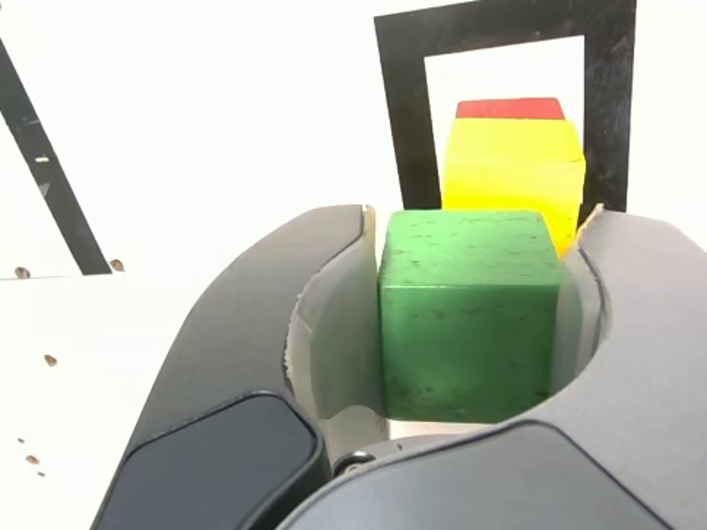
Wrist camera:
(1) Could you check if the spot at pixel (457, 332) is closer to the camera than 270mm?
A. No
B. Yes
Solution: B. Yes
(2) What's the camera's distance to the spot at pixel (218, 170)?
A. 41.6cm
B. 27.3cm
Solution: B. 27.3cm
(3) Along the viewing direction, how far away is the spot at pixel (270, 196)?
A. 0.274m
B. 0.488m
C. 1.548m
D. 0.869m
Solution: A. 0.274m
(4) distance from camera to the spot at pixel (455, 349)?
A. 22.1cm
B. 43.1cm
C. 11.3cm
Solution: C. 11.3cm
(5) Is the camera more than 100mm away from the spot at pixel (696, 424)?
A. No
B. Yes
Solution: A. No
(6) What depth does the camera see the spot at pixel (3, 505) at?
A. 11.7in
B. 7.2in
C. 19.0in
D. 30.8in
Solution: C. 19.0in
